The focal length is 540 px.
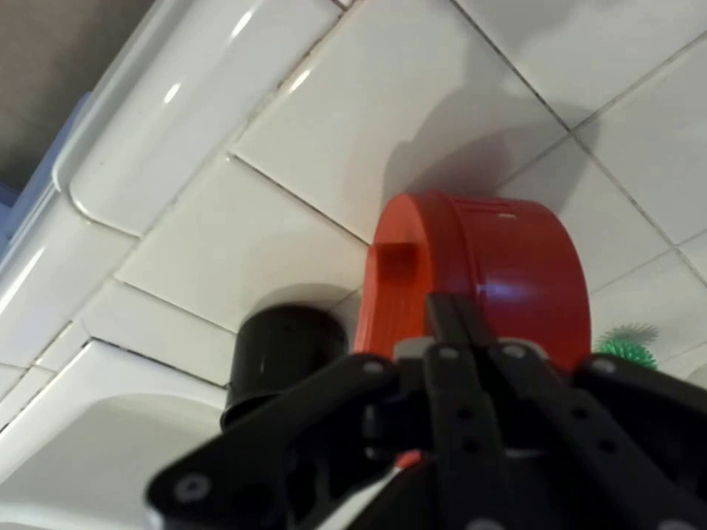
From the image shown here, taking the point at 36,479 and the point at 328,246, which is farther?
the point at 36,479

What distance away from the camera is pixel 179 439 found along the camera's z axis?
78.5 centimetres

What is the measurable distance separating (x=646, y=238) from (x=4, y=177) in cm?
152.3

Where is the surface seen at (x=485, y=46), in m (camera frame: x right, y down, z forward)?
(0.053, -0.088, 0.218)

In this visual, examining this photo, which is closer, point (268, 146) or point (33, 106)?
point (268, 146)

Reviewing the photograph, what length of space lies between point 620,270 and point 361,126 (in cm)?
18.3

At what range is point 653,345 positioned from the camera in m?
0.375

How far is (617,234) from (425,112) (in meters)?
0.138

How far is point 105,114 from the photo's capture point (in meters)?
0.251

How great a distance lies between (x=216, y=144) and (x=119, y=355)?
184 millimetres

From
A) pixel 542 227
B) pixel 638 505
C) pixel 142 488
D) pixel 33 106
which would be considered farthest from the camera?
pixel 33 106

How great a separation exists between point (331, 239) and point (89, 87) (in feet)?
3.848

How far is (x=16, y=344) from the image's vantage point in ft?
1.130

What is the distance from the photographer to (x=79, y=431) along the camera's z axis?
680 mm

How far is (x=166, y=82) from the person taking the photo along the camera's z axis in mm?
226

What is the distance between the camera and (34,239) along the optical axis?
291 mm

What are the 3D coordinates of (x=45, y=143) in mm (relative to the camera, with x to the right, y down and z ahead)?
(-750, -295, 1321)

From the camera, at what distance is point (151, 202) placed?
0.882 ft

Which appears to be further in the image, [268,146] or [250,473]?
[268,146]

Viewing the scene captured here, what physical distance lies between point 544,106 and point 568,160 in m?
0.035

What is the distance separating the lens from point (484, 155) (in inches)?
10.09

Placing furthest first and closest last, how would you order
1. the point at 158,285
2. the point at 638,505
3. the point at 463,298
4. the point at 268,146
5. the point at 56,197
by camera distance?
1. the point at 158,285
2. the point at 56,197
3. the point at 268,146
4. the point at 463,298
5. the point at 638,505

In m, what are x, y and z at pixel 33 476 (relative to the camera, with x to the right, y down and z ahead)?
(-0.363, 0.241, 0.616)
